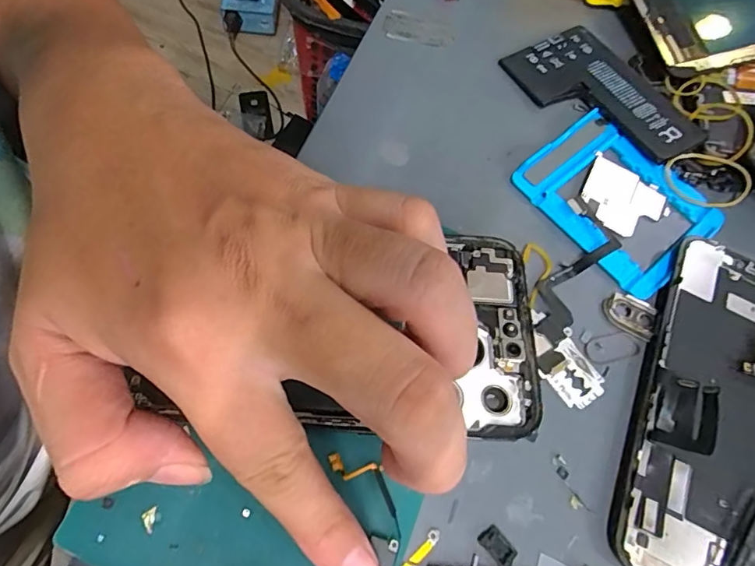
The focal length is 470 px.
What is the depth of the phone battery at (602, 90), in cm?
25.2
